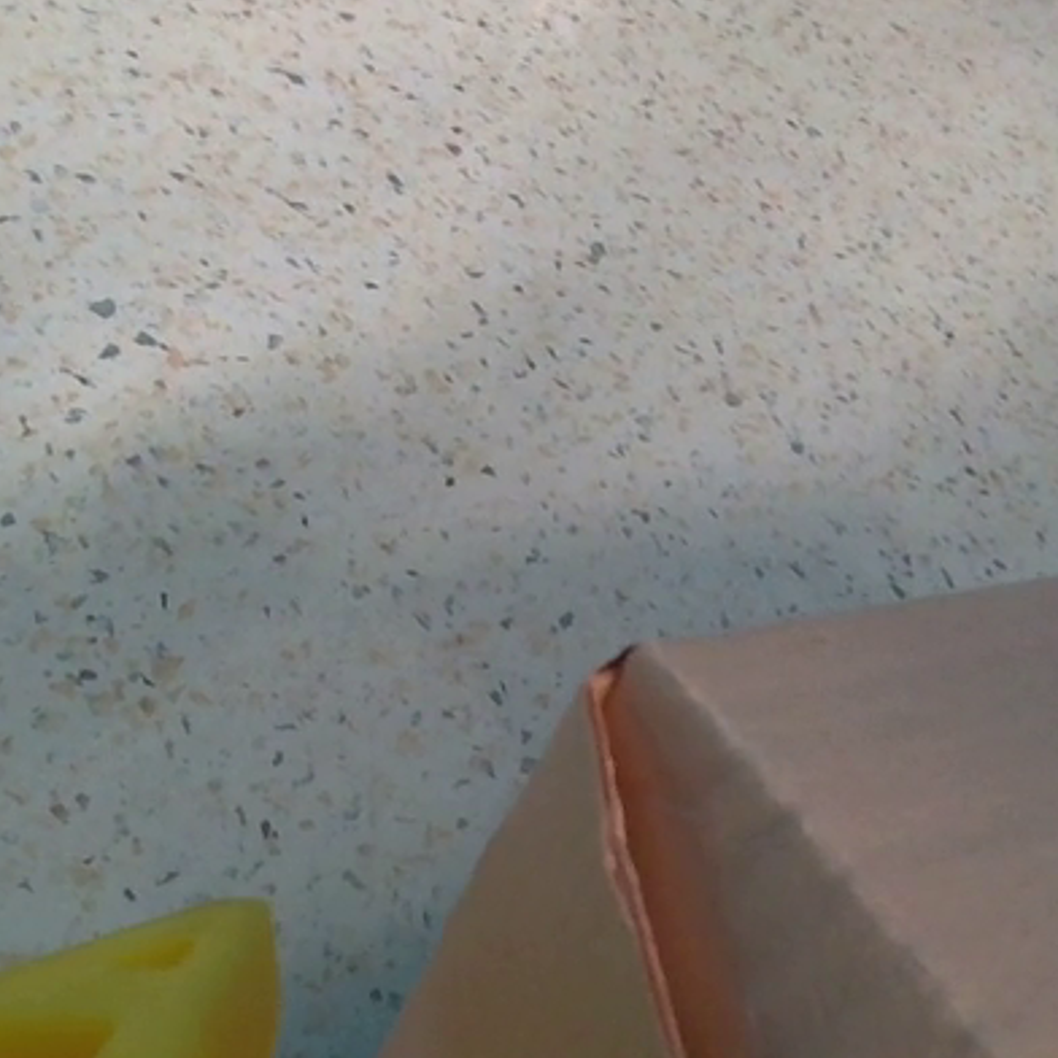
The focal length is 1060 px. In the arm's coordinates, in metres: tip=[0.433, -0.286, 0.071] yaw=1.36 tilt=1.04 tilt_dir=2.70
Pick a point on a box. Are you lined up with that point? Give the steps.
Box: at (894, 910)
Going straight down, the gripper lands at: (456, 956)
Gap right in the picture ≈ 0.005 m
Gap up in the picture ≈ -0.005 m (as if seen from straight overhead; perspective puts the point's pixel above the landing spot)
Picture right, in the arm's axes = (cos(yaw), sin(yaw)) = (cos(1.36), sin(1.36)) = (0.209, 0.978)
Picture up, in the arm's axes = (-sin(yaw), cos(yaw)) = (-0.978, 0.209)
Move = gap right * picture right + gap up * picture up = 0.005 * (0.209, 0.978) + (-0.005) * (-0.978, 0.209) = (0.006, 0.004) m
Target = tip + move = (0.433, -0.286) + (0.006, 0.004) = (0.439, -0.282) m
Distance to move = sqrt(0.006^2 + 0.004^2) = 0.007 m
Lined up (within 0.02 m)? 0.007 < 0.02, so yes
